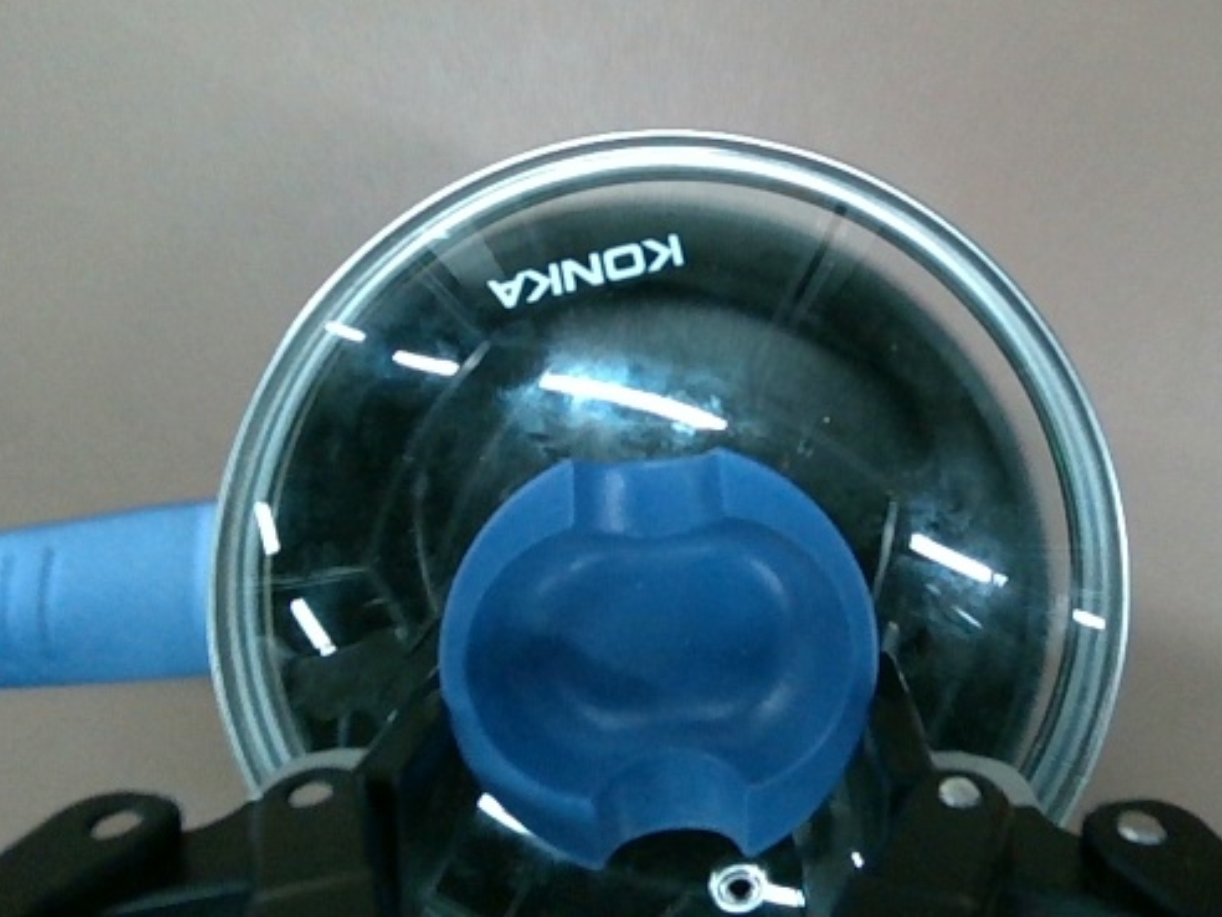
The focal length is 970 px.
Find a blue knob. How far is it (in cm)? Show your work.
Pixel: (661, 634)
Endpoints: (439, 675), (878, 643)
Span in the image = √((878 − 439)² + (675 − 643)²) = 440 px
Physical span ≈ 6.3 cm
Depth = focal length × physical span ÷ span in the image = 970 × 6.3 ÷ 440 = 13.9 cm
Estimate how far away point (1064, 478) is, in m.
0.18
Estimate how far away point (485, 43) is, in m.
0.28
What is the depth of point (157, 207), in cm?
28.0
